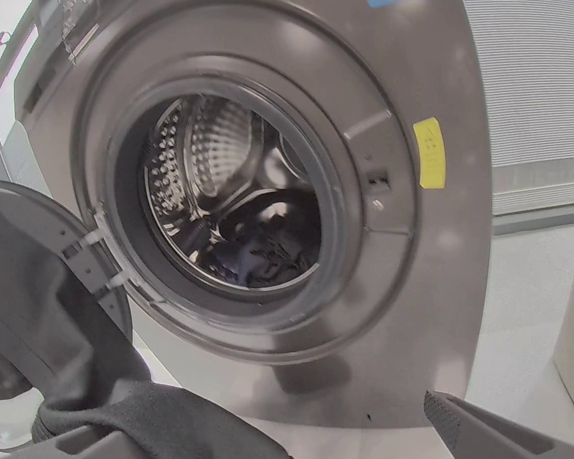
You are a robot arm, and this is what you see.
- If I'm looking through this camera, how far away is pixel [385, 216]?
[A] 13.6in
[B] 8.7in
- [B]
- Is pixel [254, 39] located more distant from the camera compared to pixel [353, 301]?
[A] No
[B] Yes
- [A]
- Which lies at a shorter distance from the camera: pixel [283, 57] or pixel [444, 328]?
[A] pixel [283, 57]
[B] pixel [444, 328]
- [A]
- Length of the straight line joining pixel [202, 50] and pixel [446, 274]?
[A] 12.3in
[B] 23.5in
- [A]
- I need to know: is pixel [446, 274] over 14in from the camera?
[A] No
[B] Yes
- [A]
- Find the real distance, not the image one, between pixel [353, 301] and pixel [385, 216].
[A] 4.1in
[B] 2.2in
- [A]
